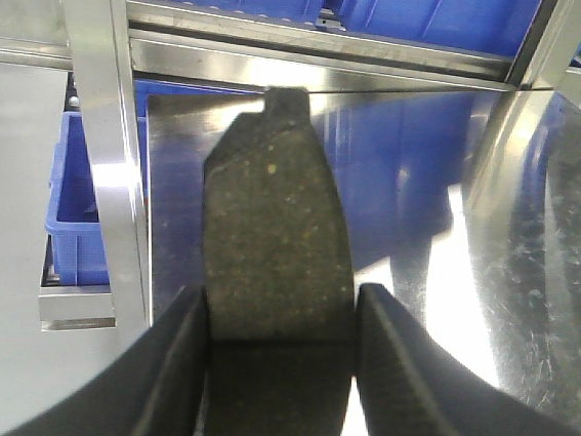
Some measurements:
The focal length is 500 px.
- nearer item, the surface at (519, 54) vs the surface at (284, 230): The surface at (284, 230)
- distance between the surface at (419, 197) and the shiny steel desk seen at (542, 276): 5 inches
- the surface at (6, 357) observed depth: 43 inches
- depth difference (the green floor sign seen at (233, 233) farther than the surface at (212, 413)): No green floor sign visible
